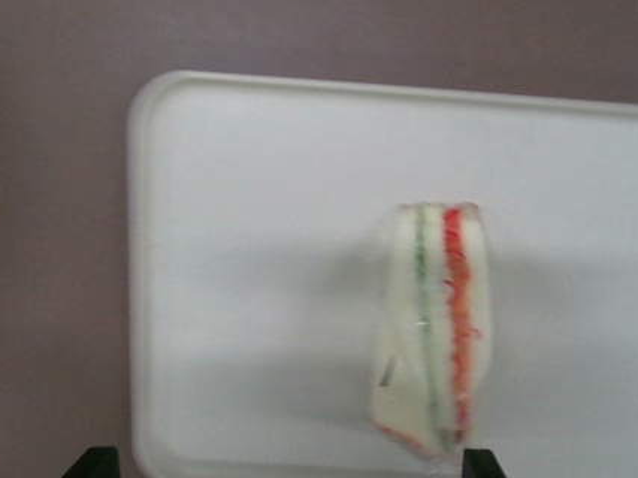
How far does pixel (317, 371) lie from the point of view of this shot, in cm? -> It's about 36.9 centimeters away.
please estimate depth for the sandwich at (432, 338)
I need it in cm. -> Roughly 32.0 centimeters.
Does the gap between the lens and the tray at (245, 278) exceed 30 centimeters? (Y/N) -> Y.
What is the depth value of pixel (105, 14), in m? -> 0.338 meters, roughly.
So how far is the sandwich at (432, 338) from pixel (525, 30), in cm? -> I'd say 18.2 centimeters.
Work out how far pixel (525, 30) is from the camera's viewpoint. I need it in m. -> 0.331 meters or so.
